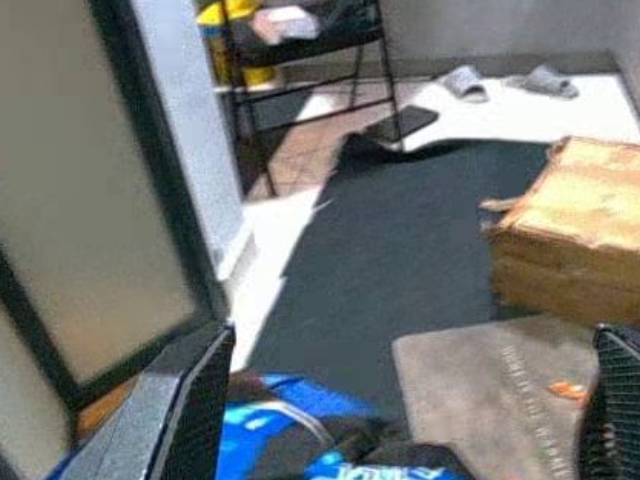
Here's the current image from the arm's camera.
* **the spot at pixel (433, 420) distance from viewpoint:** 38 inches
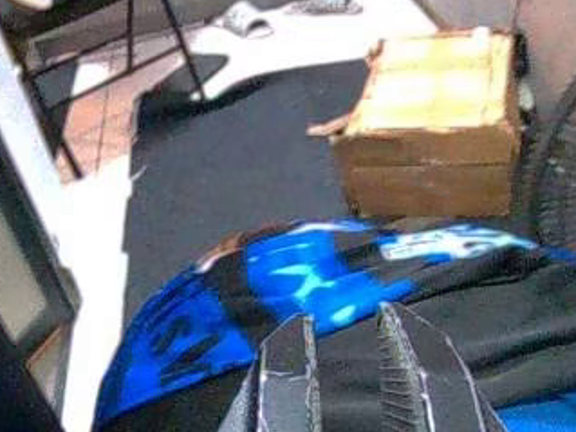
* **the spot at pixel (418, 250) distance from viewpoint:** 17 inches
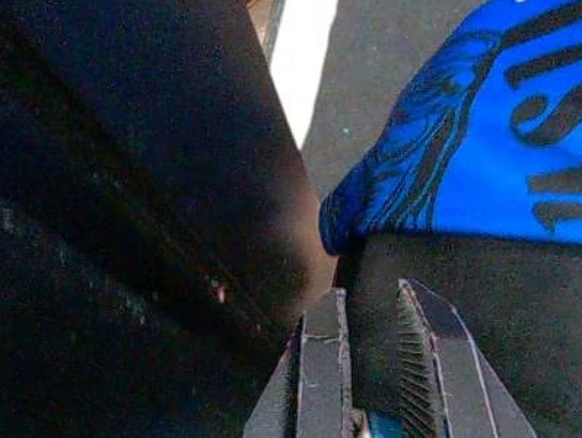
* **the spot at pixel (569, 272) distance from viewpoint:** 6 inches
